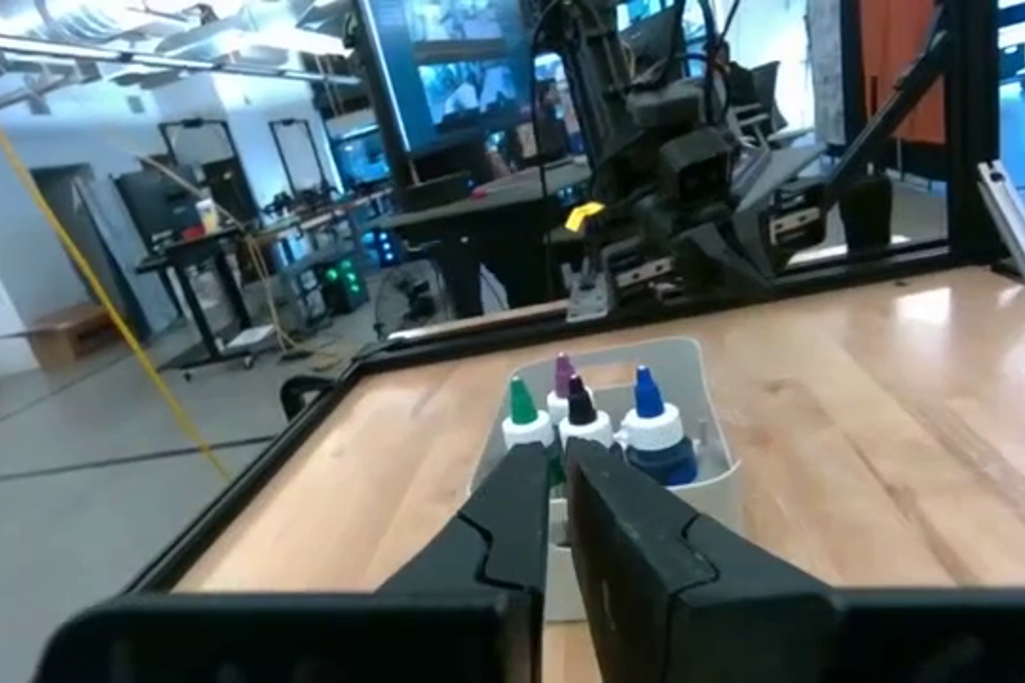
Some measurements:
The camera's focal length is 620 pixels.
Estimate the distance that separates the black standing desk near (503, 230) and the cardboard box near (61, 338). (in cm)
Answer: 591.2
